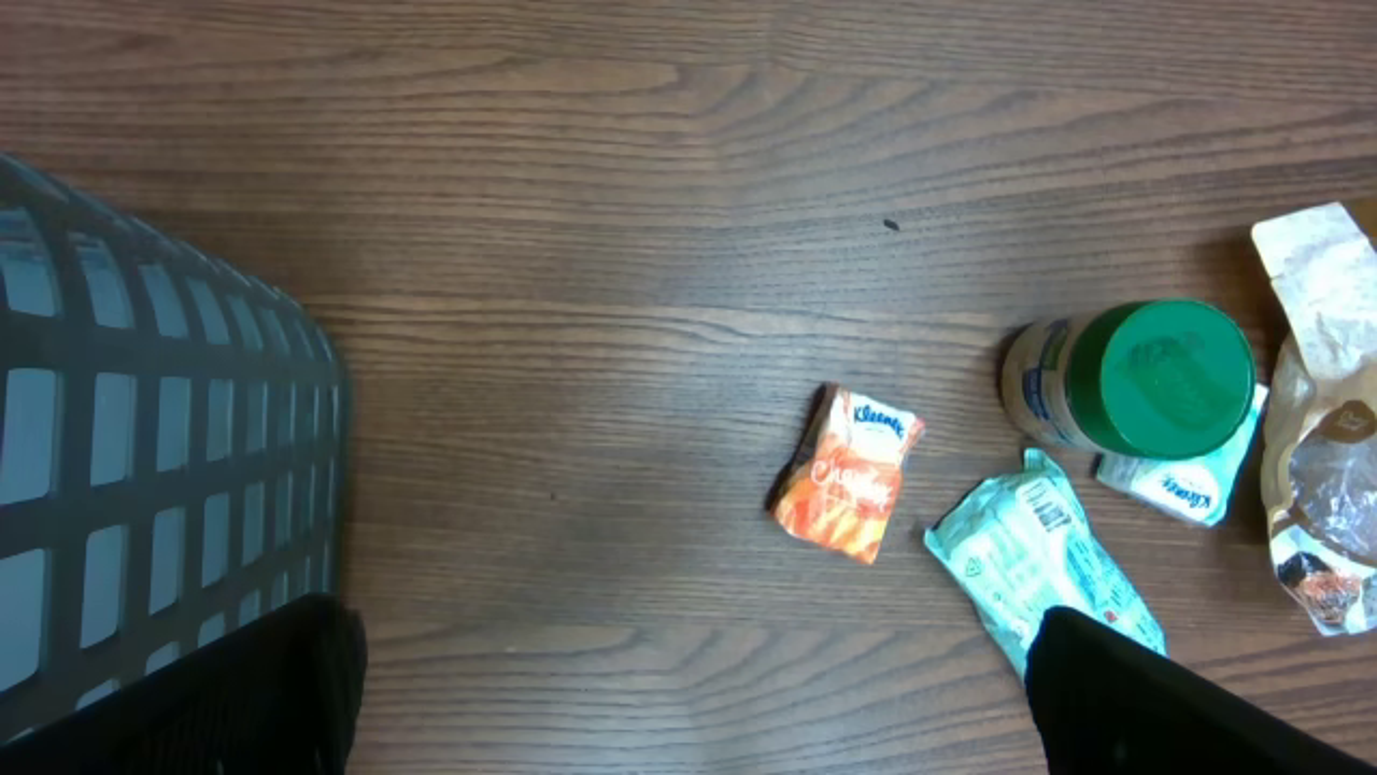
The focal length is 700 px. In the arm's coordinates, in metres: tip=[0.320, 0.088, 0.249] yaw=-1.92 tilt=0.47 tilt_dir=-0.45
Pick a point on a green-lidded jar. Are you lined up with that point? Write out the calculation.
Green-lidded jar: at (1130, 377)
Going straight down, the gripper lands at: (661, 464)
Error right in the picture: about 0.186 m
Error up in the picture: about 0.044 m
Picture right, in the arm's axes = (cos(yaw), sin(yaw)) = (cos(-1.92), sin(-1.92)) = (-0.342, -0.940)
Picture up, in the arm's axes = (-sin(yaw), cos(yaw)) = (0.940, -0.342)
Move = error right * picture right + error up * picture up = 0.186 * (-0.342, -0.940) + 0.044 * (0.940, -0.342) = (-0.022, -0.190) m
Target = tip + move = (0.320, 0.088) + (-0.022, -0.190) = (0.298, -0.102) m
Length of the move = sqrt((-0.022)^2 + (-0.190)^2) = 0.191 m
Lined up (within 0.02 m)? 0.191 >= 0.02, so no
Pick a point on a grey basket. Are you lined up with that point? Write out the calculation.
Grey basket: at (175, 384)
Going straight down, the gripper lands at: (661, 464)
Error right in the picture: about -0.138 m
Error up in the picture: about 0.035 m
Picture right, in the arm's axes = (cos(yaw), sin(yaw)) = (cos(-1.92), sin(-1.92)) = (-0.342, -0.940)
Picture up, in the arm's axes = (-sin(yaw), cos(yaw)) = (0.940, -0.342)
Move = error right * picture right + error up * picture up = -0.138 * (-0.342, -0.940) + 0.035 * (0.940, -0.342) = (0.080, 0.118) m
Target = tip + move = (0.320, 0.088) + (0.080, 0.118) = (0.400, 0.206) m
Length of the move = sqrt(0.080^2 + 0.118^2) = 0.143 m
Lined up (within 0.02 m)? 0.143 >= 0.02, so no
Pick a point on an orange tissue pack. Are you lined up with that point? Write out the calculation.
Orange tissue pack: at (840, 494)
Going straight down, the gripper lands at: (661, 464)
Error right in the picture: about 0.083 m
Error up in the picture: about -0.010 m
Picture right, in the arm's axes = (cos(yaw), sin(yaw)) = (cos(-1.92), sin(-1.92)) = (-0.342, -0.940)
Picture up, in the arm's axes = (-sin(yaw), cos(yaw)) = (0.940, -0.342)
Move = error right * picture right + error up * picture up = 0.083 * (-0.342, -0.940) + (-0.010) * (0.940, -0.342) = (-0.038, -0.075) m
Target = tip + move = (0.320, 0.088) + (-0.038, -0.075) = (0.282, 0.013) m
Length of the move = sqrt((-0.038)^2 + (-0.075)^2) = 0.084 m
Lined up (within 0.02 m)? 0.084 >= 0.02, so no
